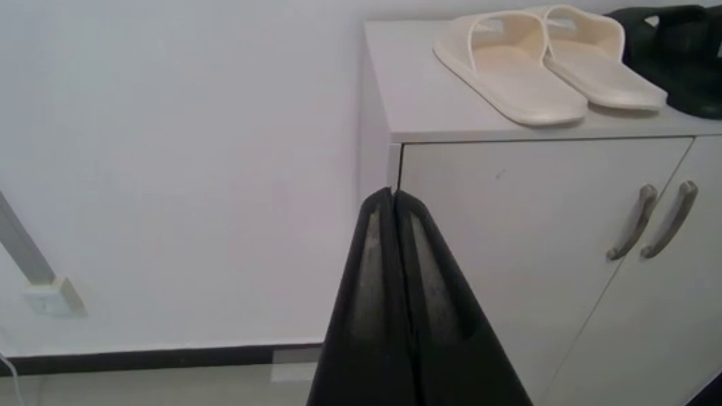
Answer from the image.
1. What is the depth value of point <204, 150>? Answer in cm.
The camera is 68.7 centimeters from point <204, 150>.
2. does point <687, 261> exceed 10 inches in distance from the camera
Yep.
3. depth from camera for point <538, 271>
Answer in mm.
490 millimeters.
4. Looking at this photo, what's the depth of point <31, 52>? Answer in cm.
57.5 centimeters, roughly.
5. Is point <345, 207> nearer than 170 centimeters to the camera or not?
Yep.
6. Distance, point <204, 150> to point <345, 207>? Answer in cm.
That's roughly 24.8 centimeters.
